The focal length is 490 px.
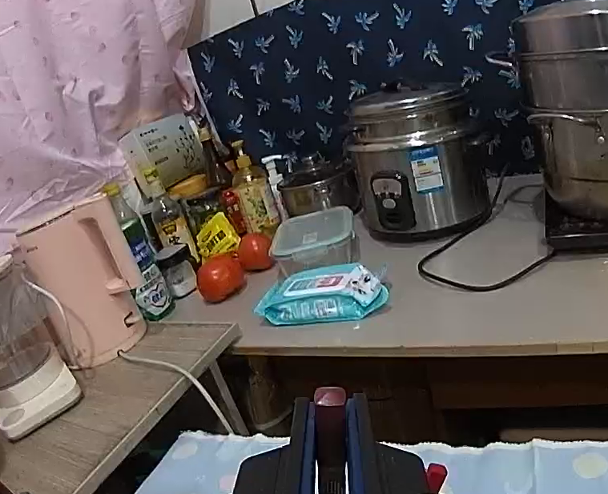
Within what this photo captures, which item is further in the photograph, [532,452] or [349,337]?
[349,337]

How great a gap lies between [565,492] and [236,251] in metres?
0.743

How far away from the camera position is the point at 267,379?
871 millimetres

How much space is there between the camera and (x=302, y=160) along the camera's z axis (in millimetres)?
1175

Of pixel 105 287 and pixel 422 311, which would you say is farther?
pixel 105 287

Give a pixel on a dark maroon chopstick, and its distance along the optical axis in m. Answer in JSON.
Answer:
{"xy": [331, 473], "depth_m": 0.108}

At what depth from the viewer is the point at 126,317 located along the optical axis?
0.753 metres

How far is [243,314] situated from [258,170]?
16.80 inches

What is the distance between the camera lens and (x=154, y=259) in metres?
0.912

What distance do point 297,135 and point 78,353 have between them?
0.776 meters

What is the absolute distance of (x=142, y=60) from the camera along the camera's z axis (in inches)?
43.06

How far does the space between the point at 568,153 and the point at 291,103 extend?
727 mm

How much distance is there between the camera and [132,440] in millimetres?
532

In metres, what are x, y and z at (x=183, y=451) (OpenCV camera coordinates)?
(-0.145, 0.239, 0.540)

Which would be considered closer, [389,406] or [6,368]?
[6,368]

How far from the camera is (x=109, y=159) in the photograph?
42.60 inches

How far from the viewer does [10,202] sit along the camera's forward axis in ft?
2.649

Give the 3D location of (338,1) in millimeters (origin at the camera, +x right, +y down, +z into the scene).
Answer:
(70, -553, 1015)
